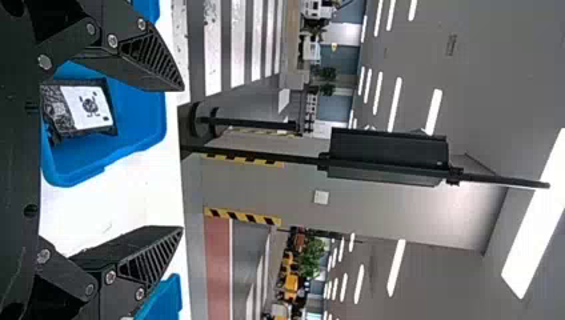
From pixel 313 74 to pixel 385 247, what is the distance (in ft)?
30.737

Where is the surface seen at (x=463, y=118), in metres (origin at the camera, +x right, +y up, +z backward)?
(2.097, 0.477, -3.332)

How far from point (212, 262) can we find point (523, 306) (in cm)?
288.4

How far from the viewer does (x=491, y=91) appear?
2.837 metres

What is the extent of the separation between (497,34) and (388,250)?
13.439 feet

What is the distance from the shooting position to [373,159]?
1.763 m

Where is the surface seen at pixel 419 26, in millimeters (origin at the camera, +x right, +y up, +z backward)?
(2608, 2550, -5479)

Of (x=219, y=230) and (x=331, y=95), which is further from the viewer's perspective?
(x=331, y=95)

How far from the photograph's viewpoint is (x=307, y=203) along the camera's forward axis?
2730 millimetres

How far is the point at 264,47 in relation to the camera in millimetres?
4737

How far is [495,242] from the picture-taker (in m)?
2.486

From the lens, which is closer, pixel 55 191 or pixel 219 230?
pixel 55 191

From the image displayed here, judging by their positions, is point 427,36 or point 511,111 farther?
point 427,36

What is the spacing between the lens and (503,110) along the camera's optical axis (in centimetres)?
260.6

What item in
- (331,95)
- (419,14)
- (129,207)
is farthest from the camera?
(331,95)

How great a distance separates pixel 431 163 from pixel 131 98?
169.7 centimetres

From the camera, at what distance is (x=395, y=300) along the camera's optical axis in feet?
15.754

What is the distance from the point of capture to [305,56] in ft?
30.365

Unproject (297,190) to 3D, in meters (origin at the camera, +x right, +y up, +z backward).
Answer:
(0.140, -0.290, -2.701)

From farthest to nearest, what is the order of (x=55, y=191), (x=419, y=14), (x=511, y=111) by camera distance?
(x=419, y=14), (x=511, y=111), (x=55, y=191)

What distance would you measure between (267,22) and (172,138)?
4.601 meters

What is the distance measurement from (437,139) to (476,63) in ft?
6.860

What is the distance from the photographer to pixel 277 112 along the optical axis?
7.038 meters
